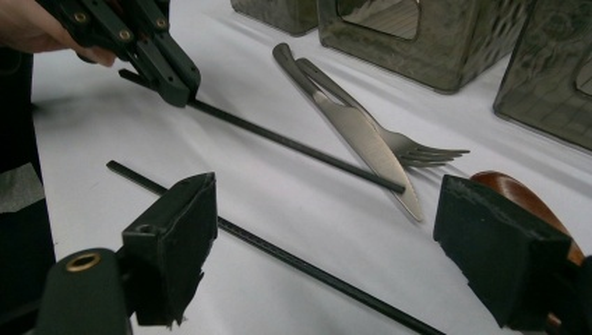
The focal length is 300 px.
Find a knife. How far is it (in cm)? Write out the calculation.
Position in the image: (346, 116)
Edge pixels: (344, 136), (366, 117)
Apparent size = √((366 − 344)² + (136 − 117)²) = 29 px
Actual size ≈ 2.1 cm
Distance = focal length × actual size ÷ apparent size = 300 × 2.1 ÷ 29 = 21.7 cm
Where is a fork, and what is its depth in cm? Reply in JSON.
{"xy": [416, 155], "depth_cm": 18.1}
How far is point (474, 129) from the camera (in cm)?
19.4
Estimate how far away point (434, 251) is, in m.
0.14
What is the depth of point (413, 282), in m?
0.14
